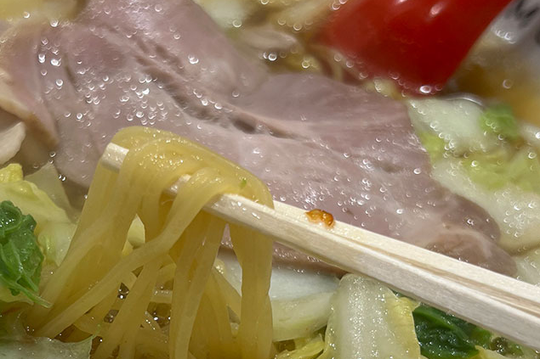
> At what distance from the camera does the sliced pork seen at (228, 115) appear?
22.3cm
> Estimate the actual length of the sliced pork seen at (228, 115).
11.5cm
